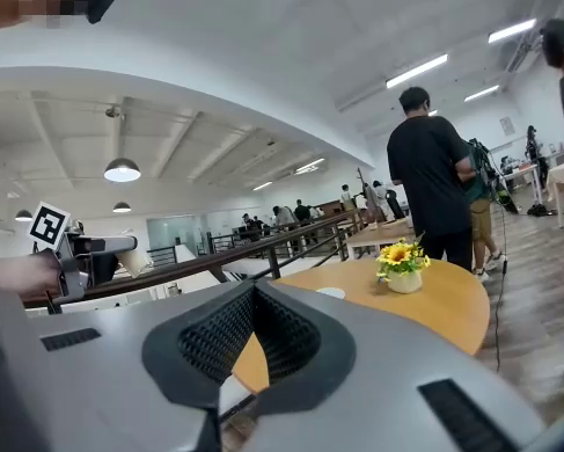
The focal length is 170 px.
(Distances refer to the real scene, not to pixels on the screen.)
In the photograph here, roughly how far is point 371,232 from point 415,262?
1451 mm

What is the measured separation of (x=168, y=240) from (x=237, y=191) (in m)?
3.24

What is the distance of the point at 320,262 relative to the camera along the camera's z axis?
1.86 meters

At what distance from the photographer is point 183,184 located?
597.6 centimetres

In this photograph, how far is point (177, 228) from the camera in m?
5.95

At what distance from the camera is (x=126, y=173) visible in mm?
1728

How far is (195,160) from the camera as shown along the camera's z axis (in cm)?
491.2

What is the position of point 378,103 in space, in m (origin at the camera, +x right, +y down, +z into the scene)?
(2.550, -2.971, 3.563)

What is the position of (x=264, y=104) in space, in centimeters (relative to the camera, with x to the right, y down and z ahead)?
(-14.9, -120.9, 149.2)

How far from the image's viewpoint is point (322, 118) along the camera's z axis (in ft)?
8.85

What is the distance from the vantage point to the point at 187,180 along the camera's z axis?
20.017 feet

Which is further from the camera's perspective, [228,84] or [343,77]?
[343,77]

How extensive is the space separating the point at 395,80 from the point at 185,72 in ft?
9.90

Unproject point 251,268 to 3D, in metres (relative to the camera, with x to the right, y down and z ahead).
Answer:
(-0.869, 1.264, 5.117)

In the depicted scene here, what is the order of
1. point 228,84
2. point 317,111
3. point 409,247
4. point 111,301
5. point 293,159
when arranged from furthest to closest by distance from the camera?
point 293,159 > point 111,301 > point 317,111 > point 228,84 > point 409,247

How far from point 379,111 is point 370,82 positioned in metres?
1.32

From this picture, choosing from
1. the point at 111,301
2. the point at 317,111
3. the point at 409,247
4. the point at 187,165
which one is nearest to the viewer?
the point at 409,247

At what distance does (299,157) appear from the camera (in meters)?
5.89

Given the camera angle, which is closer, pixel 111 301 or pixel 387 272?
pixel 387 272

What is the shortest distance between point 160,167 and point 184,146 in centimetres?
138.0

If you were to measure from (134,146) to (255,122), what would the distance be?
3.93m

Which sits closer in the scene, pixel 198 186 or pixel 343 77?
pixel 343 77

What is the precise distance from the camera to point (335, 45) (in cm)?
190.4
